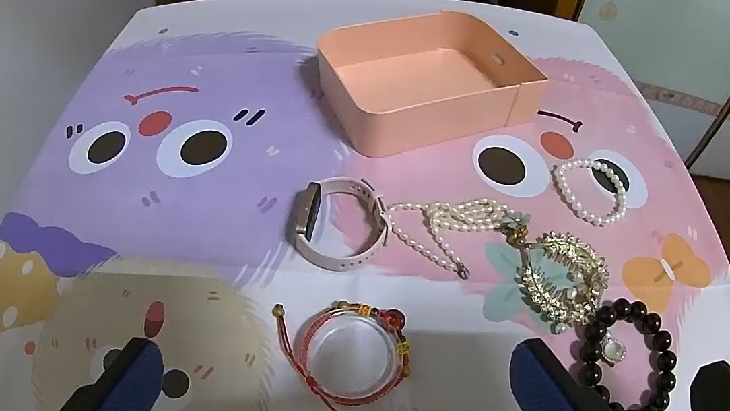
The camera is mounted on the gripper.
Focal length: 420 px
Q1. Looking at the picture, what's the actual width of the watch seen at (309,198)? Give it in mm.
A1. Just about 63 millimeters.

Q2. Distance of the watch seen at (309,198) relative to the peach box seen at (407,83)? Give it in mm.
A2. ~171 millimeters

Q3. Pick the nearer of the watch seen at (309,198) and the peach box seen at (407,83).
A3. The watch sits closer.

